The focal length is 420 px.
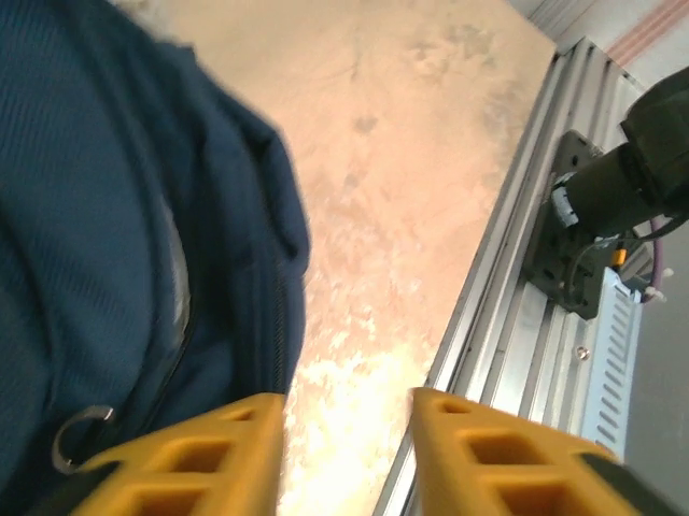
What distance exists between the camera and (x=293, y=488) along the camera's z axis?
202mm

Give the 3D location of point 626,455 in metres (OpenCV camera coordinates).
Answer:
(0.201, 0.141, 0.292)

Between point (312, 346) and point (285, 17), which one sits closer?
point (312, 346)

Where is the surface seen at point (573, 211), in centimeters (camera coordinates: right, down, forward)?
(19.2, -3.6, 34.4)

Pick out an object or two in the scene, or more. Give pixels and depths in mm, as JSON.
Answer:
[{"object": "metal rail", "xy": [506, 324], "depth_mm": 300}]

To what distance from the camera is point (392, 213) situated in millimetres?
295

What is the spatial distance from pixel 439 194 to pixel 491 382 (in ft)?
0.461

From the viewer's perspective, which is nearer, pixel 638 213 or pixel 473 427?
pixel 473 427

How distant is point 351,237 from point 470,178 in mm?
132

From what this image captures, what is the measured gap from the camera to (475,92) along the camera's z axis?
0.393 metres

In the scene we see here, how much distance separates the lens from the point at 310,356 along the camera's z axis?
0.231 meters

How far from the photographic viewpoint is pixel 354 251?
0.270 m

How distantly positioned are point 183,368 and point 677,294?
44.3 cm

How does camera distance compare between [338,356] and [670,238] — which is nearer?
[338,356]

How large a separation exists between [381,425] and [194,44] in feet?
0.895

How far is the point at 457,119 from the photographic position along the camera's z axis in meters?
0.367

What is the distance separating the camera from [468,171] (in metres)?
0.346

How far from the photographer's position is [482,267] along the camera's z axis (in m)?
0.312
